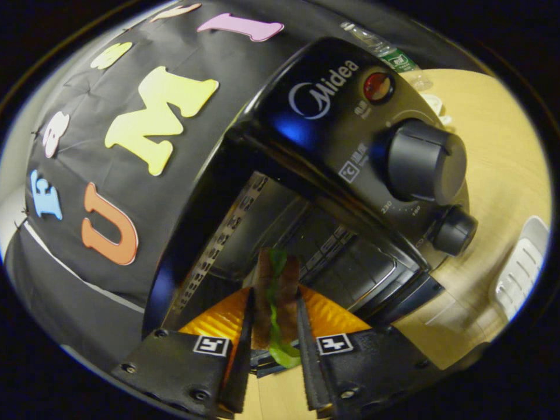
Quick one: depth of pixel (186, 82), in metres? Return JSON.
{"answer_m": 0.354}
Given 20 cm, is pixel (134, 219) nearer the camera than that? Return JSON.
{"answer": false}
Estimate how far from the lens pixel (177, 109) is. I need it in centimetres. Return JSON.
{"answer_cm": 38.5}
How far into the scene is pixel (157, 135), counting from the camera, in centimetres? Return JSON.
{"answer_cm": 39.9}
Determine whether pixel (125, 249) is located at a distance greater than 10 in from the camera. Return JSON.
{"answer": true}
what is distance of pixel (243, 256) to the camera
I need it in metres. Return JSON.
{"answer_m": 0.463}
